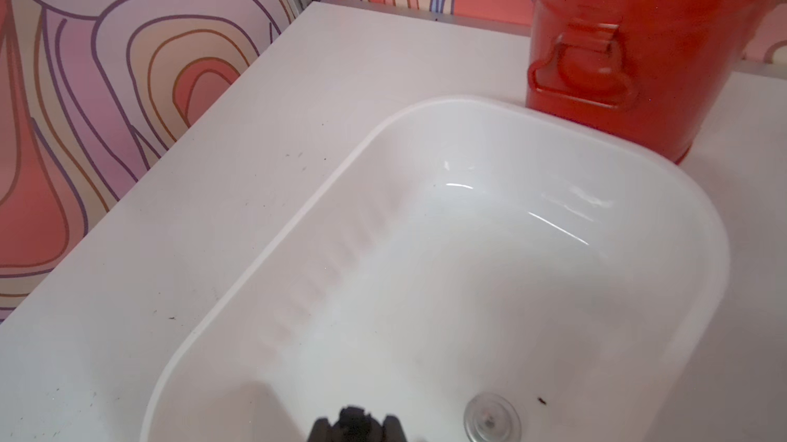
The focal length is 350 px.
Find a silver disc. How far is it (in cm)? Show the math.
Location: (492, 423)
Edge pixels: (470, 441), (514, 408)
Span in the image = √((514 − 470)² + (441 − 408)²) = 55 px
Physical span ≈ 2.7 cm
Distance from the camera = focal length × physical span / span in the image = 350 × 2.7 / 55 = 17.2 cm
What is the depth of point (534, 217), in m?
0.215
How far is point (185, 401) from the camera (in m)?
0.189
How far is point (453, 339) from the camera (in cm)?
20.0
